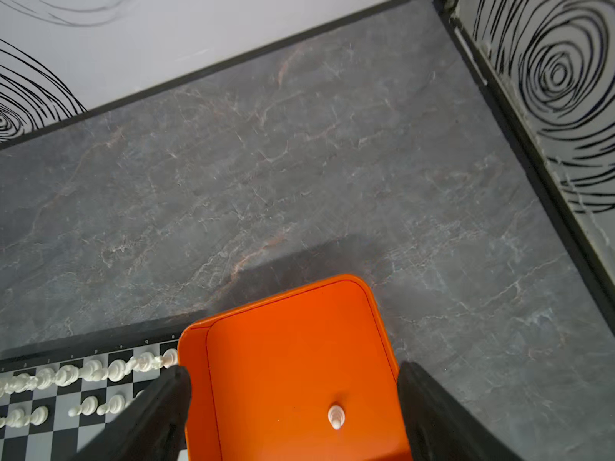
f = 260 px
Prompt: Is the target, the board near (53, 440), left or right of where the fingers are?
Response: Left.

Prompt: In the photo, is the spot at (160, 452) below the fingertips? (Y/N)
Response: Y.

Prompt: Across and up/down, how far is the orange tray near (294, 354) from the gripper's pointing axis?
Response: Right 0.4 cm, then down 13.9 cm.

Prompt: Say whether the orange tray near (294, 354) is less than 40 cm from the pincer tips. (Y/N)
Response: Y.

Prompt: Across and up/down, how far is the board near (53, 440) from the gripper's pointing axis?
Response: Left 25.2 cm, then down 22.3 cm.

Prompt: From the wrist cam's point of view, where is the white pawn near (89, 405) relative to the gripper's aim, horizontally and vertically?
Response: Left 21.1 cm, then down 18.9 cm.

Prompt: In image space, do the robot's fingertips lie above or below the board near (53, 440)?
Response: Above.

